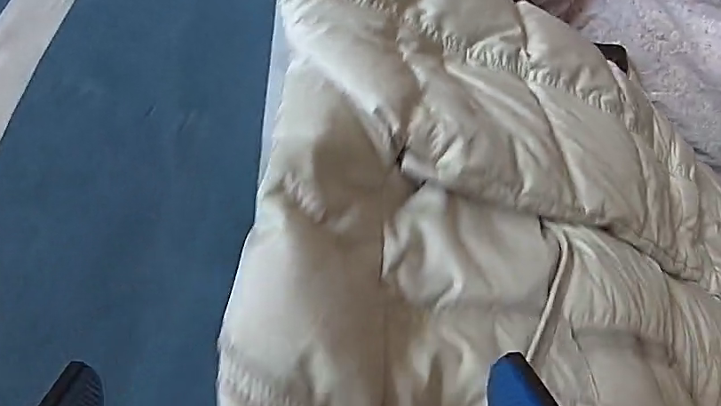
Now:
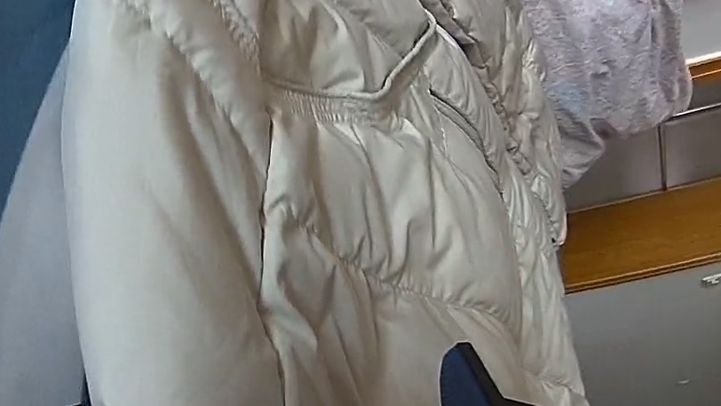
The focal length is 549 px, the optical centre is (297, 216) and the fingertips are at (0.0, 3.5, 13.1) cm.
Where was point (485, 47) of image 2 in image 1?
[625, 217]
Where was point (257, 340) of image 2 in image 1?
out of view
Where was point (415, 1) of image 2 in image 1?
[540, 236]
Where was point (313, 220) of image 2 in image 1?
out of view
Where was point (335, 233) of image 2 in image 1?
out of view
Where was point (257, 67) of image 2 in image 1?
out of view
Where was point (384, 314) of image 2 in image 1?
out of view
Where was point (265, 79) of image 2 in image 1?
out of view
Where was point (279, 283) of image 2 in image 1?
out of view
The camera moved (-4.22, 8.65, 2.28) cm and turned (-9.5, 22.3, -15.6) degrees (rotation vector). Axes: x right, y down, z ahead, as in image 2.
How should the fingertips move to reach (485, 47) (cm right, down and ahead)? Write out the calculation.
Match in image 1: (625, 217)
Lens distortion: too large to triangulate
Estimated depth ≈ 30.7 cm
Right of the camera ≈ 11.3 cm
Down from the camera ≈ -10.2 cm
From the fingertips = (right, down, depth) - fingertips = (11.3, -10.2, 30.7) - (0.0, 3.5, 13.1) = (11.3, -13.7, 17.6) cm
Is that point where the fingertips would close? no
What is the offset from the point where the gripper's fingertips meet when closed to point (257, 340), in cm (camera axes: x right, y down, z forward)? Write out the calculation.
Match in image 1: out of view, so can't triangulate
Estimated depth ≈ 10.6 cm
Right of the camera = (x - centre x) · depth / focal length = (257 - 297) · 10.6 / 549 = -0.8 cm
Down from the camera = (y - centre y) · depth / focal length = (340 - 216) · 10.6 / 549 = 2.4 cm
From the fingertips = (right, down, depth) - fingertips = (-0.8, 2.4, 10.6) - (0.0, 3.5, 13.1) = (-0.8, -1.1, -2.5) cm
Is that point where the fingertips would close? maybe
